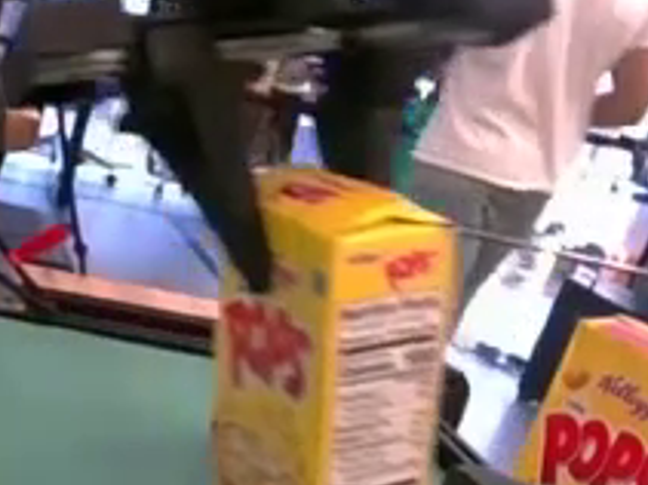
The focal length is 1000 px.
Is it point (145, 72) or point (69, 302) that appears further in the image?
point (69, 302)

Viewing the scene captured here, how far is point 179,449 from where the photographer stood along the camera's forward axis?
65.3cm

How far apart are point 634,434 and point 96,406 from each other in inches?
14.94

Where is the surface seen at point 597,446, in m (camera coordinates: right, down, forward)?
(0.106, 0.083, 0.430)

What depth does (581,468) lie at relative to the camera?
43.5 cm

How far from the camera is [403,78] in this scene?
38.1cm

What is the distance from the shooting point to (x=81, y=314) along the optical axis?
2.606 ft

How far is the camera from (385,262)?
13.03 inches

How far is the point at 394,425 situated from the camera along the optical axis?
356 millimetres

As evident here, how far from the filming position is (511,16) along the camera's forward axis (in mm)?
391

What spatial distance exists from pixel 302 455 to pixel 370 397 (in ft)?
0.104

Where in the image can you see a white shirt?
(563, 19)

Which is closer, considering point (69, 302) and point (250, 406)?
point (250, 406)

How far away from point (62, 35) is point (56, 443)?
1.102ft

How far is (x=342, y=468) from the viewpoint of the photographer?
350 mm

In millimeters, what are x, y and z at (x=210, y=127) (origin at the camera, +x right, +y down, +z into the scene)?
(-39, -39, 343)

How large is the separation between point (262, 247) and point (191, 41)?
0.073 m
